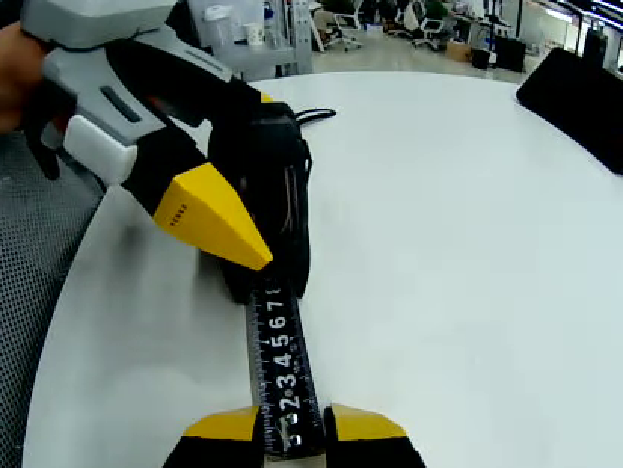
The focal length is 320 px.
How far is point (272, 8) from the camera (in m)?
1.139
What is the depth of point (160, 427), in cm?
12.3
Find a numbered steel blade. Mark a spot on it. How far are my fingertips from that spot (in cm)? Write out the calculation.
Where the fingertips would meet: at (293, 404), depth ≈ 12.5 cm
Numbered steel blade: at (275, 331), depth ≈ 13.8 cm
Forward = object depth - fingertip depth = 13.8 - 12.5 = 1.3 cm
Right of the fingertips ≈ -0.8 cm
Down from the fingertips ≈ -3.0 cm
Straight-line distance = √(forward² + right² + down²) = √(1.3² + (-0.8)² + (-3.0)²) = 3.4 cm
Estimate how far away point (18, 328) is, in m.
0.161
